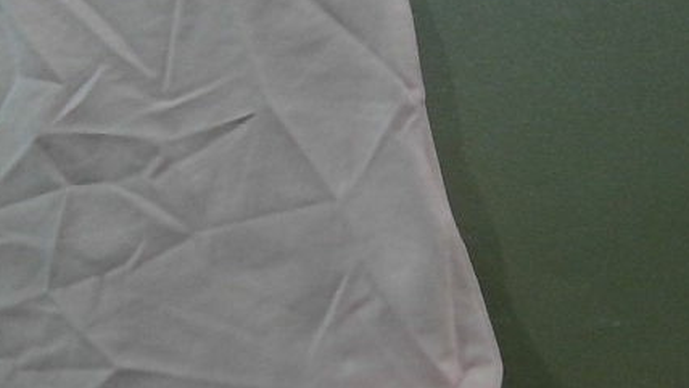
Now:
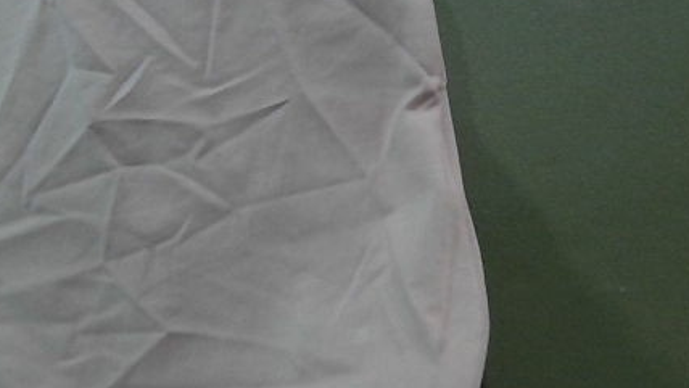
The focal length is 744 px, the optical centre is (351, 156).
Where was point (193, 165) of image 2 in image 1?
[149, 183]
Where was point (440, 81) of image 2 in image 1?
[419, 94]
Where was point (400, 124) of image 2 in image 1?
[376, 141]
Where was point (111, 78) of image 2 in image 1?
[61, 88]
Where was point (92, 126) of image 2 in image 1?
[39, 140]
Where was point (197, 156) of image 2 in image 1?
[153, 175]
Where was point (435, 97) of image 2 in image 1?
[415, 112]
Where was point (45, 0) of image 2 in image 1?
out of view
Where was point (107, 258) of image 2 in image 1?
[52, 286]
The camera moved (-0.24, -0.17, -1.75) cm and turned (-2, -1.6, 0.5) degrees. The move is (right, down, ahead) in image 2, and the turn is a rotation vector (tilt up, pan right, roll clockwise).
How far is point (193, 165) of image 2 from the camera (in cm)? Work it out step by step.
In image 1: (149, 183)
Lens distortion: small
Without the rotation = (149, 183) rotated by (2, 1.6, -0.5) degrees = (171, 159)
Shift in x = 171 - 193 = -22 px
Pixels from centre = 171 - 351 = -180 px
Depth = (focal length · move right - pixels from centre · move ahead) / shift = (744 · (-0.24) - (-180) · (-1.75)) / (-22) = (-178.56 - 315) / (-22) = -493.56 / (-22) = 22.4 cm
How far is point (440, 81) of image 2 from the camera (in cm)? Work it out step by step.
In image 1: (419, 94)
Lens distortion: small
Without the rotation = (419, 94) rotated by (2, 1.6, -0.5) degrees = (440, 67)
Shift in y = 67 - 81 = -14 px
Pixels from centre = 67 - 156 = -89 px
Depth = (focal length · move down - pixels from centre · move ahead) / shift = (744 · (-0.17) - (-89) · (-1.75)) / (-14) = (-126.48 - 155.75) / (-14) = -282.23 / (-14) = 20.2 cm
